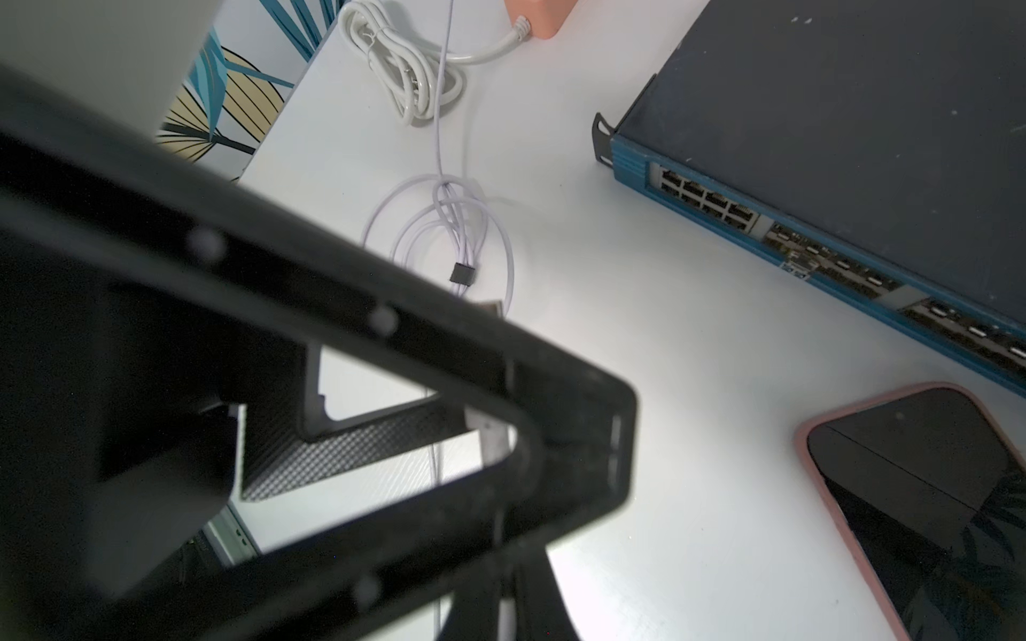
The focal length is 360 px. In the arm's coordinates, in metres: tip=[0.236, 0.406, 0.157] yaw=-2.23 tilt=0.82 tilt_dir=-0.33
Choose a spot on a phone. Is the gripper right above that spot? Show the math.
Phone: pixel (910, 459)
Where the gripper would land: (582, 471)
Error right in the image ≈ 0.155 m
Error up in the image ≈ 0.011 m
Image right, in the arm's axes = (cos(yaw), sin(yaw)) = (cos(-2.23), sin(-2.23)) = (-0.612, -0.790)
Image up, in the arm's axes = (-sin(yaw), cos(yaw)) = (0.790, -0.612)
Move = error right × image right + error up × image up = 0.155 × (-0.612, -0.790) + 0.011 × (0.790, -0.612) = (-0.086, -0.129) m
New position = tip + move = (0.236, 0.406) + (-0.086, -0.129) = (0.150, 0.277) m
Distance to move = √((-0.086)² + (-0.129)²) = 0.155 m
Lined up (within 0.02 m)? 0.155 ≥ 0.02, so no
